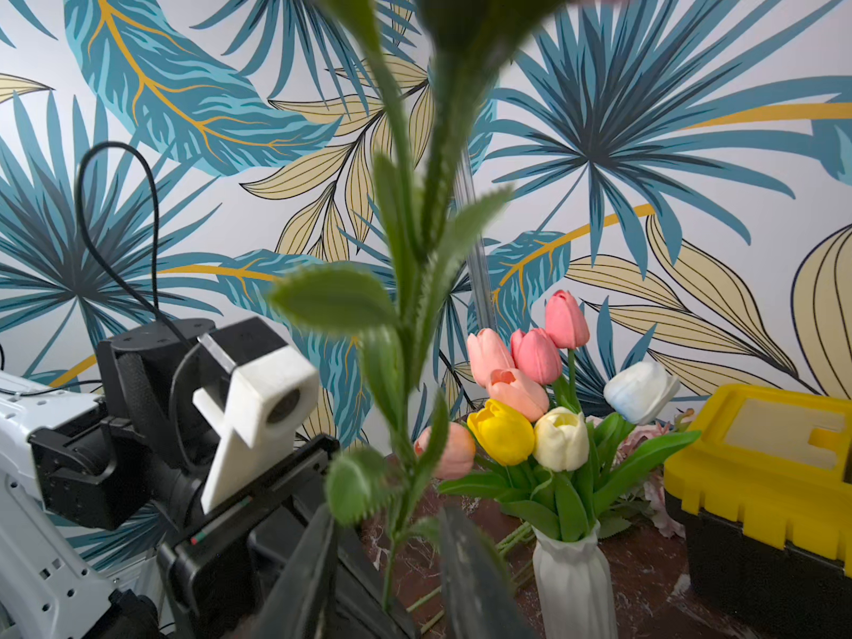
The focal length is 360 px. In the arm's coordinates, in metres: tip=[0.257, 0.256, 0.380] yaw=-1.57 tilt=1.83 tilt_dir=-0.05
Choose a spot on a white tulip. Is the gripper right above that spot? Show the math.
White tulip: at (642, 389)
Spot straight below the gripper: (389, 519)
Error right in the image ~ 0.164 m
Error up in the image ~ 0.150 m
Image right, in the arm's axes = (cos(yaw), sin(yaw)) = (cos(-1.57), sin(-1.57)) = (0.001, -1.000)
Image up, in the arm's axes = (-sin(yaw), cos(yaw)) = (1.000, 0.001)
Move = error right * image right + error up * image up = 0.164 * (0.001, -1.000) + 0.150 * (1.000, 0.001) = (0.150, -0.164) m
New position = tip + move = (0.257, 0.256) + (0.150, -0.164) = (0.407, 0.092) m
Length of the move = sqrt(0.150**2 + (-0.164)**2) = 0.222 m
Lined up (within 0.02 m)? 0.222 >= 0.02, so no
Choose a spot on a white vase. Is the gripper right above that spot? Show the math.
White vase: at (571, 566)
Spot straight below the gripper: (389, 519)
Error right in the image ~ 0.109 m
Error up in the image ~ 0.166 m, after correcting for the viewing angle (in raw pixels, the point is below the landing spot)
Image right, in the arm's axes = (cos(yaw), sin(yaw)) = (cos(-1.57), sin(-1.57)) = (0.001, -1.000)
Image up, in the arm's axes = (-sin(yaw), cos(yaw)) = (1.000, 0.001)
Move = error right * image right + error up * image up = 0.109 * (0.001, -1.000) + 0.166 * (1.000, 0.001) = (0.166, -0.109) m
New position = tip + move = (0.257, 0.256) + (0.166, -0.109) = (0.423, 0.147) m
Length of the move = sqrt(0.166**2 + (-0.109)**2) = 0.199 m
Lined up (within 0.02 m)? 0.199 >= 0.02, so no
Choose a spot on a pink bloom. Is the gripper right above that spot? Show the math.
Pink bloom: at (535, 353)
Spot straight below the gripper: (389, 519)
Error right in the image ~ 0.110 m
Error up in the image ~ 0.189 m
Image right, in the arm's axes = (cos(yaw), sin(yaw)) = (cos(-1.57), sin(-1.57)) = (0.001, -1.000)
Image up, in the arm's axes = (-sin(yaw), cos(yaw)) = (1.000, 0.001)
Move = error right * image right + error up * image up = 0.110 * (0.001, -1.000) + 0.189 * (1.000, 0.001) = (0.189, -0.110) m
New position = tip + move = (0.257, 0.256) + (0.189, -0.110) = (0.446, 0.146) m
Length of the move = sqrt(0.189**2 + (-0.110)**2) = 0.219 m
Lined up (within 0.02 m)? 0.219 >= 0.02, so no
